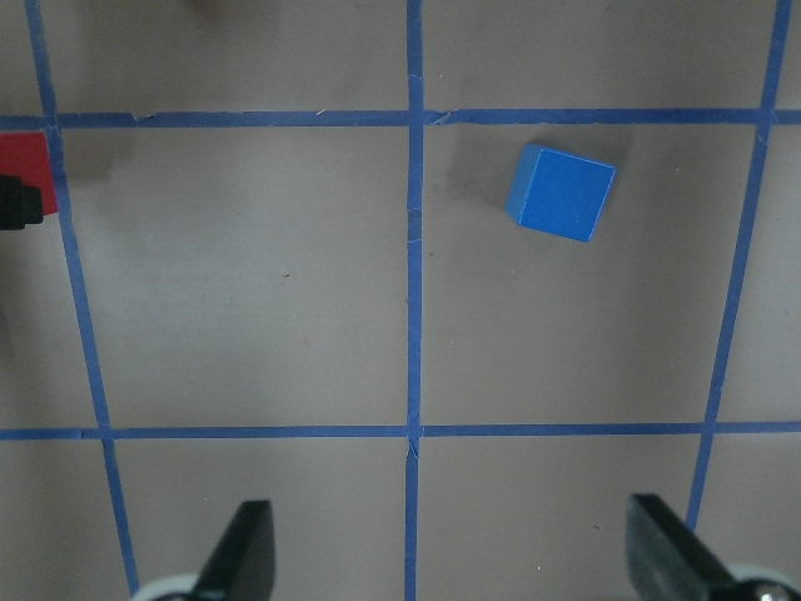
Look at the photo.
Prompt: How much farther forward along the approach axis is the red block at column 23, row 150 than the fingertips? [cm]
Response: 19.4 cm forward.

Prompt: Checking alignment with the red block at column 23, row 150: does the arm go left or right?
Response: That's left.

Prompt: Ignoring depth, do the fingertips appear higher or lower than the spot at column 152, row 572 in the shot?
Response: In the shot, the fingertips appear higher than the spot at column 152, row 572.

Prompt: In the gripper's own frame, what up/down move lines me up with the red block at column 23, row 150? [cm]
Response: The gripper should go 12.5 cm up.

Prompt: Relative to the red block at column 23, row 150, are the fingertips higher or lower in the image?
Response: The fingertips are lower in the image.

